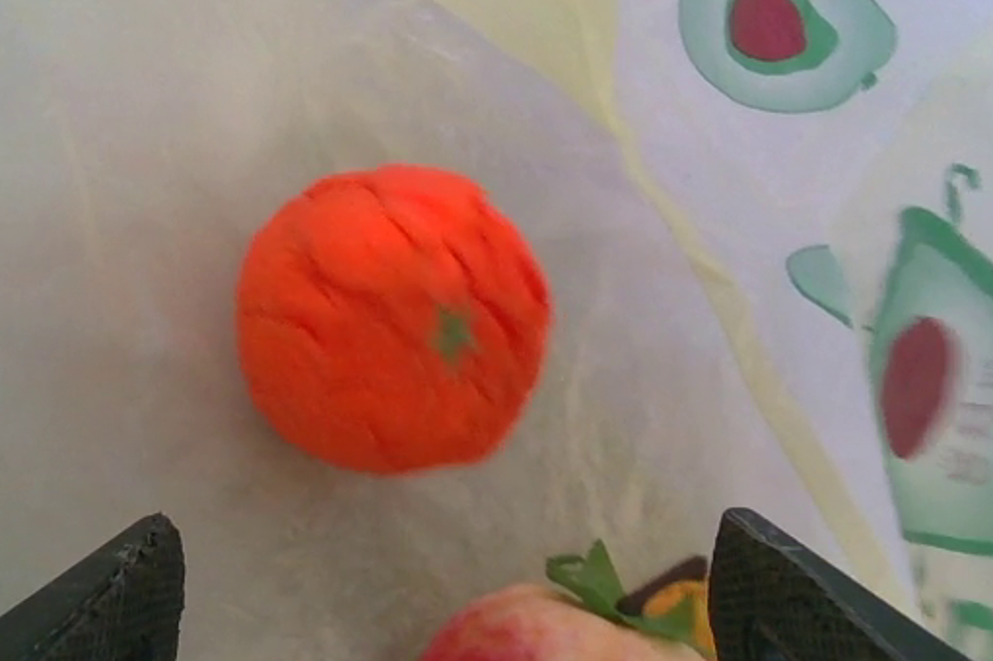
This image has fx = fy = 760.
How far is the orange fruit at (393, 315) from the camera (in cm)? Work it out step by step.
Real size: about 5.9 cm
Endpoints: (393, 166), (393, 473)
Size in pixels = 473 - 166 = 307 px
Distance from the camera = focal length * real size / size in pixels = 760 * 5.9 / 307 = 14.6 cm
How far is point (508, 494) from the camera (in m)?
0.190
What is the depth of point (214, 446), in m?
0.152
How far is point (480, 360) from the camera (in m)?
0.142
